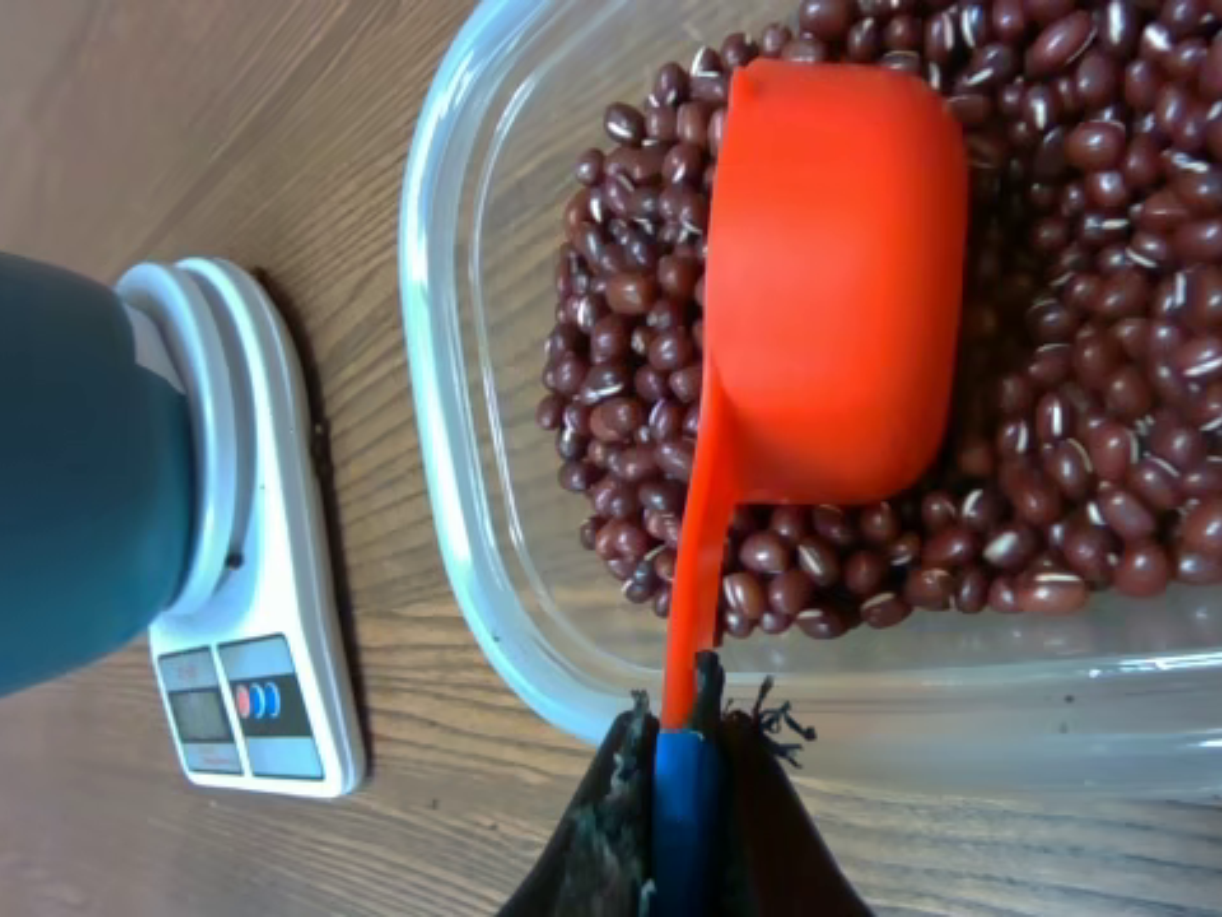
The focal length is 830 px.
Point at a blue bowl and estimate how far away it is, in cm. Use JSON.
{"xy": [47, 429], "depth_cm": 24.7}
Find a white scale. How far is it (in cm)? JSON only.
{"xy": [250, 666], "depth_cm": 31.6}
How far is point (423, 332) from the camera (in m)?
0.138
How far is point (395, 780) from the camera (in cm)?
29.2
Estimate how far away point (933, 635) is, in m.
0.158
